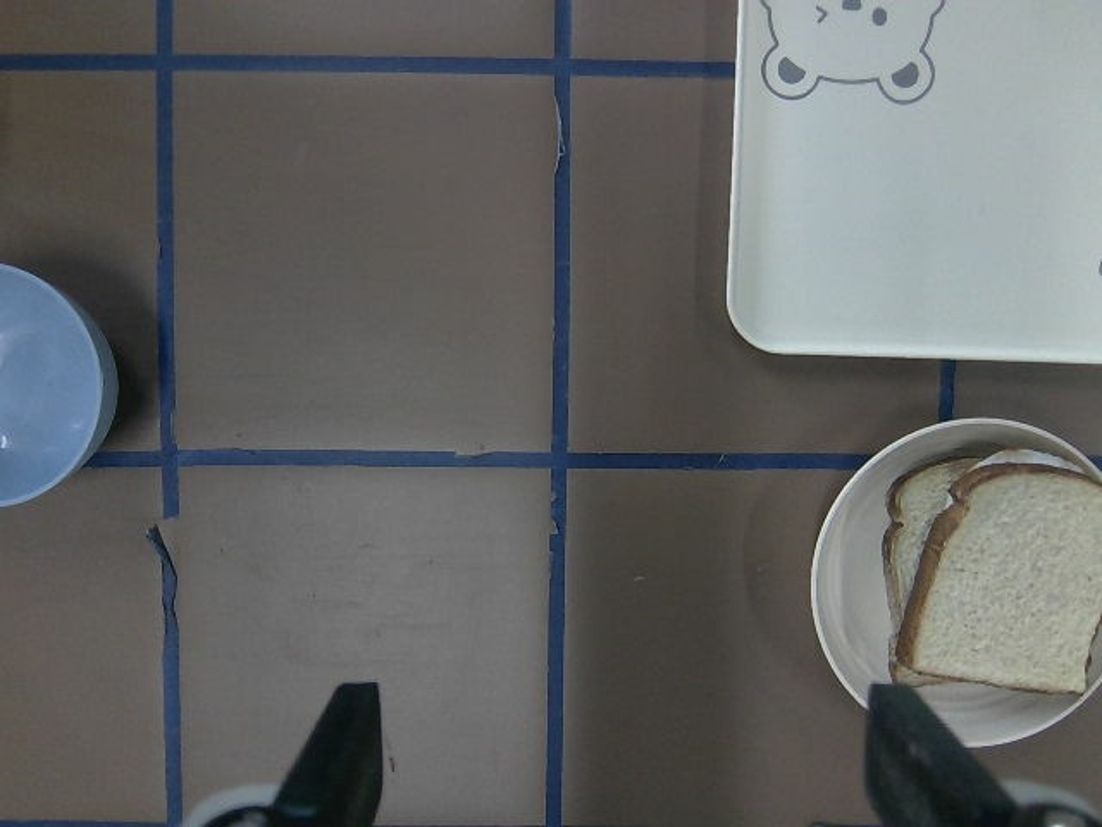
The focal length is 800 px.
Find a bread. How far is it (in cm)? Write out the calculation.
Pixel: (1004, 607)
Endpoints: (989, 682), (1030, 464)
Span in the image = √((1030 - 989)² + (682 - 464)²) = 222 px
True span ≈ 13.5 cm
Depth = focal length × true span / span in the image = 800 × 13.5 / 222 = 48.6 cm
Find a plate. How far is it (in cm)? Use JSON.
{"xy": [985, 715], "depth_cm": 49.4}
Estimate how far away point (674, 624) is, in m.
0.500
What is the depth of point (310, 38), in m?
0.480
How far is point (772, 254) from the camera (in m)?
0.487
